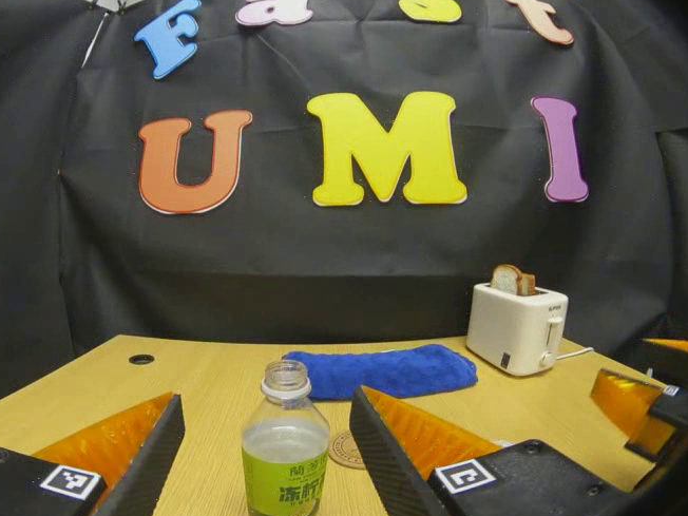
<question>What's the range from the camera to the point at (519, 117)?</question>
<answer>69.7 centimeters</answer>
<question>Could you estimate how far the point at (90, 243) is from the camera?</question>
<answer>65.6 centimeters</answer>
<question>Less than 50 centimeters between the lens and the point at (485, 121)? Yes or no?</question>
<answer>no</answer>
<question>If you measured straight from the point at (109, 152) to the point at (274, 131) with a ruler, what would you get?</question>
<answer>42.5 centimeters</answer>
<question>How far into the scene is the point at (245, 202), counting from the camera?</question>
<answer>67.4 centimeters</answer>
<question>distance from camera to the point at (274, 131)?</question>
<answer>67.4 centimeters</answer>
